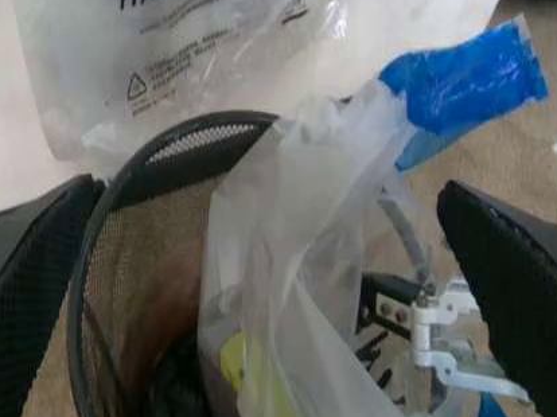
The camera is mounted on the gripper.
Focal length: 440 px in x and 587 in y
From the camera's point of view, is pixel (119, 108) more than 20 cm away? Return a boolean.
True
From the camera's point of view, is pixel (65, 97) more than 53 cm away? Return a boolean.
False
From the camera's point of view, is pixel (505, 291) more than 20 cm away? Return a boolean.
False
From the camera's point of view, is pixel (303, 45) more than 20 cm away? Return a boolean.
True
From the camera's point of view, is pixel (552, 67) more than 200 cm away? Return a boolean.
False
